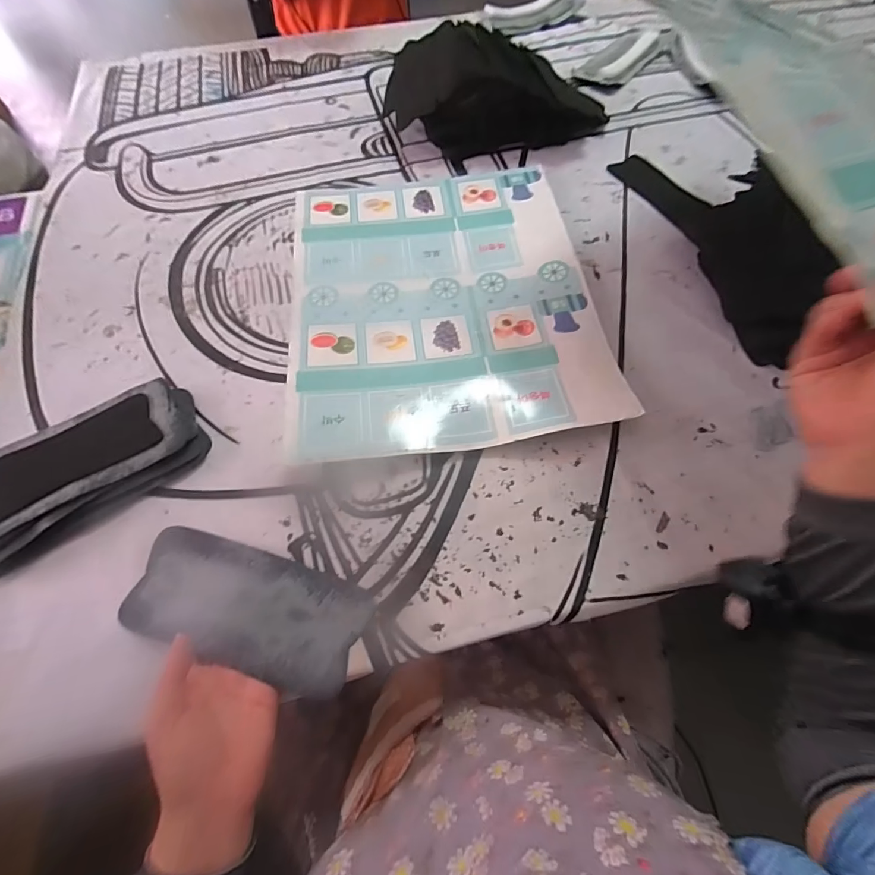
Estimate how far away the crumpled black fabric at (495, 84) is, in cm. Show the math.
Endpoints: (408, 41), (576, 140)
Real size ≈ 32.6 cm
Apparent size = √((576 - 408)² + (140 - 41)²) = 195 px
Focal length ≈ 410 px
Distance = focal length · real size / apparent size = 410 · 32.6 / 195 = 68.5 cm
